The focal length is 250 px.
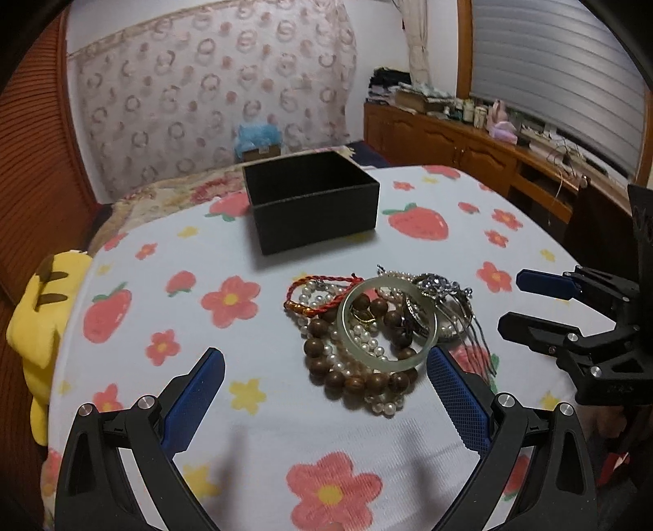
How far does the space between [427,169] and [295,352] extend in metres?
0.420

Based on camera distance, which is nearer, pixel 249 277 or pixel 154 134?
pixel 249 277

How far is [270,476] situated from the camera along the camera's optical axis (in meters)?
0.112

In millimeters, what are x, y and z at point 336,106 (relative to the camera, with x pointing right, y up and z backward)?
(87, 1477, -1805)

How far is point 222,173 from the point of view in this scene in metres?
1.182

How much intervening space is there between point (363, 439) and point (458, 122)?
1857mm

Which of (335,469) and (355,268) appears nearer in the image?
(335,469)

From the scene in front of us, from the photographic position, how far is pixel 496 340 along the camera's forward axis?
0.171 m

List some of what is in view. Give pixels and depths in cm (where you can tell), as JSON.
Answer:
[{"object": "silver hair comb", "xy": [461, 315], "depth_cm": 18.4}, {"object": "red cord bracelet", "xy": [314, 290]}, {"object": "pale green bangle", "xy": [388, 323]}, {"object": "open black box", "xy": [312, 204], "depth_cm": 22.6}, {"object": "yellow plush toy", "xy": [41, 319]}]

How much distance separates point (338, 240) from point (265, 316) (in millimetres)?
116

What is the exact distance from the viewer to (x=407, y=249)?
25.3 cm

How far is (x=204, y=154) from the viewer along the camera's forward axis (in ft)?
5.598

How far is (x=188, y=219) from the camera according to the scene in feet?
1.037

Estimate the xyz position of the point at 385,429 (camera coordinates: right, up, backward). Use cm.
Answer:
(3.7, -9.4, -13.3)

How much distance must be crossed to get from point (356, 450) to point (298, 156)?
32.7cm

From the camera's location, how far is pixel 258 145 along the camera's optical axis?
1.718 metres

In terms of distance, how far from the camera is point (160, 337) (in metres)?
0.180

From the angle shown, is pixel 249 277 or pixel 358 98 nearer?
pixel 249 277
